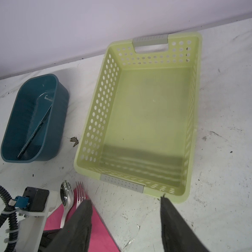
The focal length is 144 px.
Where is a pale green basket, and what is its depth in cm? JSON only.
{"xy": [98, 106], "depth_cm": 33.5}
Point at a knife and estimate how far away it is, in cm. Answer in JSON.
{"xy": [36, 130], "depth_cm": 45.1}
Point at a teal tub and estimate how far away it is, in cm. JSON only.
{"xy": [10, 137], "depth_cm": 42.6}
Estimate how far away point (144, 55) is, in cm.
35.6
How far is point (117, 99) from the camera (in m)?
0.393
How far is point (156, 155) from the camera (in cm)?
31.4
